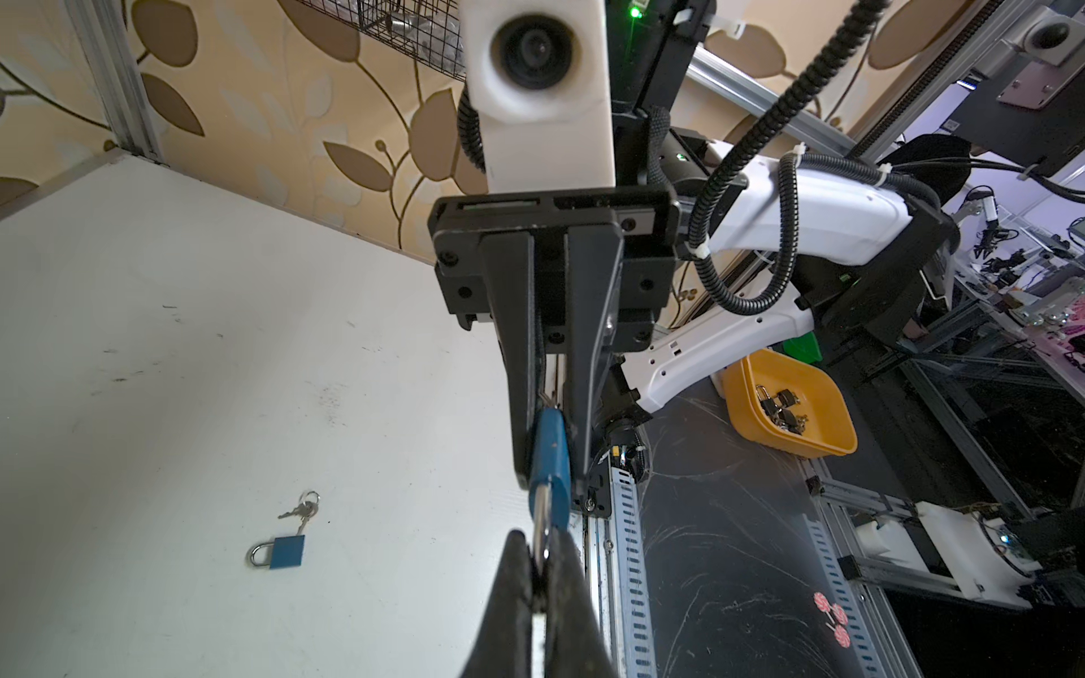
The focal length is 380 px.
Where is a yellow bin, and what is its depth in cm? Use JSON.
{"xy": [766, 368], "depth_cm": 75.5}
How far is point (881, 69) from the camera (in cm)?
49.9
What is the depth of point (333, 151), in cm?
61.6
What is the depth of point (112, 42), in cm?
51.2
